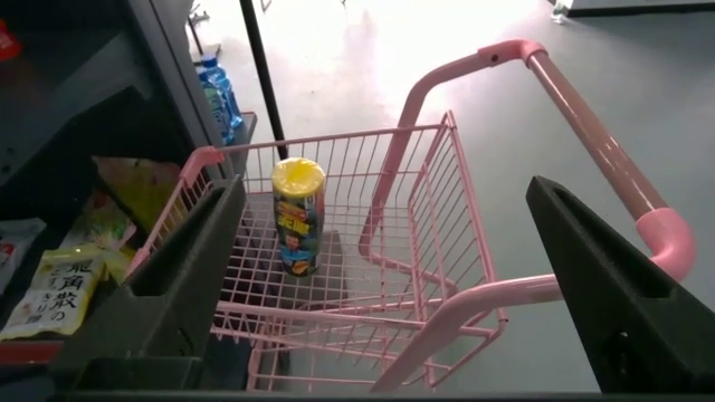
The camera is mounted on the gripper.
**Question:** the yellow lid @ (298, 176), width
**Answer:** Approximately 68 mm

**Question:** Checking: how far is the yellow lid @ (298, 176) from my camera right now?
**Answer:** Approximately 472 mm

